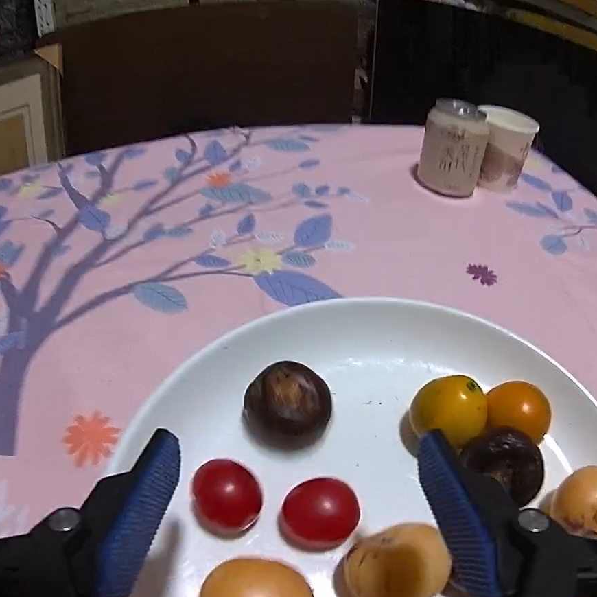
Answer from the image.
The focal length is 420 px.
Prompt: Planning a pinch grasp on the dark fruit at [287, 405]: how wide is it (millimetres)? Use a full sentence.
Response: The breadth of the dark fruit at [287, 405] is about 41 mm.

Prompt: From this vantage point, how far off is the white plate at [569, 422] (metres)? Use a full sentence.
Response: From the lens, the white plate at [569, 422] is about 0.194 m away.

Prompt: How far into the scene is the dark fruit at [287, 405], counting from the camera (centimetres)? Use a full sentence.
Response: The camera sees the dark fruit at [287, 405] at a depth of 19.0 cm.

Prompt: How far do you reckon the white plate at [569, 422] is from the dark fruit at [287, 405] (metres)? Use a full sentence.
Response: The white plate at [569, 422] and the dark fruit at [287, 405] sit about 0.155 m from each other.

